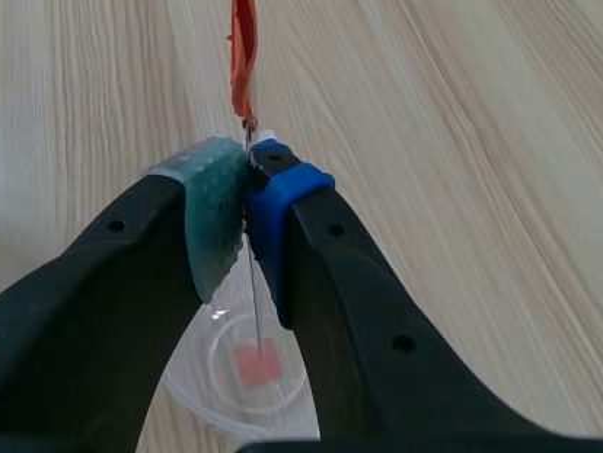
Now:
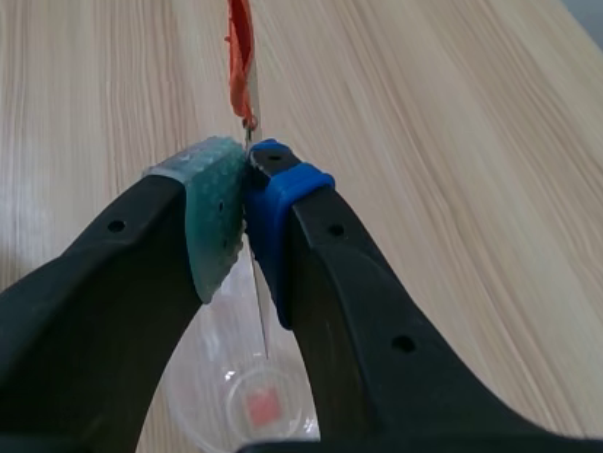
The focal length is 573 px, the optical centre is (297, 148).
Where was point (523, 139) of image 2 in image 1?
[554, 62]
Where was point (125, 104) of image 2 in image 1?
out of view
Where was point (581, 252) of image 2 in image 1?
out of view
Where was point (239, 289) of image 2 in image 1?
hidden
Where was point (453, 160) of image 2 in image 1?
[478, 80]
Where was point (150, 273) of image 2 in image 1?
on the gripper
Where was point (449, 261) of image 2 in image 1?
[479, 192]
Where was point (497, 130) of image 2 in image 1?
[525, 50]
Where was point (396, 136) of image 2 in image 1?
[411, 48]
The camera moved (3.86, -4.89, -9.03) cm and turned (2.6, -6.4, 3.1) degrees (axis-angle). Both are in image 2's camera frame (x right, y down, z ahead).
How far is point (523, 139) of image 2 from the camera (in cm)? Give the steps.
Match in image 1: (554, 62)
Lens distortion: small
Corrected for the turn = (554, 62) rotated by (-2.6, 6.4, -3.1) degrees = (629, 68)
Parallax in x = 629 - 523 = 106 px
Pixels from centre = 629 - 297 = 332 px
Depth = (focal length · move right - pixels from centre · move ahead) / parallax = (573 · 3.86 - 332 · (-9.03)) / 106 = (2211.78 - (-2997.96)) / 106 = 5209.74 / 106 = 49.1 cm
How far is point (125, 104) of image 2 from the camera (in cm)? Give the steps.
Match in image 1: out of view, so can't triangulate
Depth ≈ 51.6 cm
